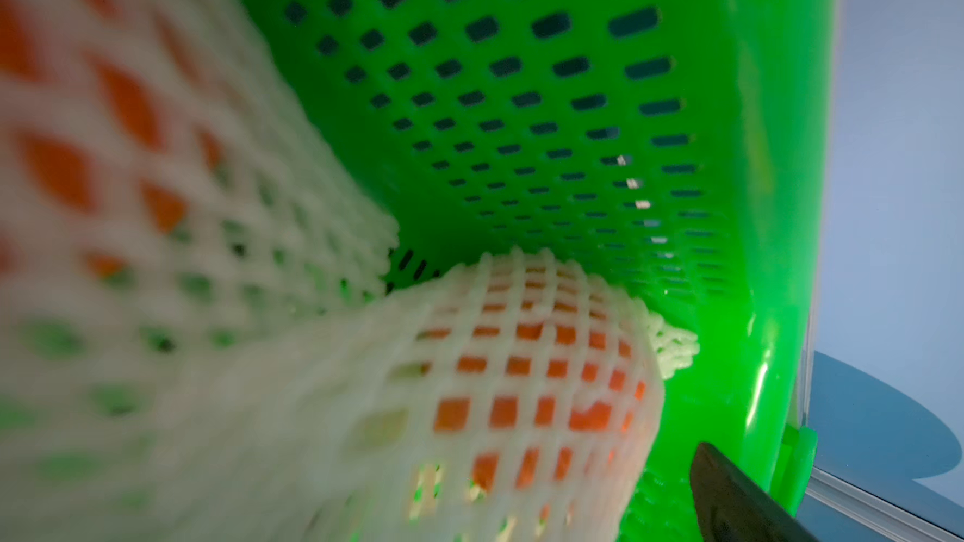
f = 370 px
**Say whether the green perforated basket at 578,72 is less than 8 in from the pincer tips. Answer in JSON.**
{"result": true}

